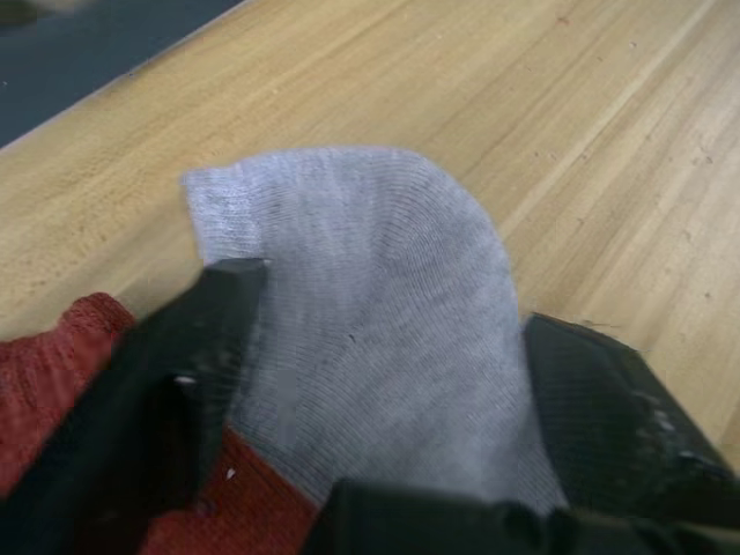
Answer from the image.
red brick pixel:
no red brick in view
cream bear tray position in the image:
not in frame
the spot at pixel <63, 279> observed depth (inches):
4.4
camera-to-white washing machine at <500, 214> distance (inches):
not in view
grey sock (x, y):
<370, 312>
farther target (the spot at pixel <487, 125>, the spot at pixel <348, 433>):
spot at pixel <487, 125>
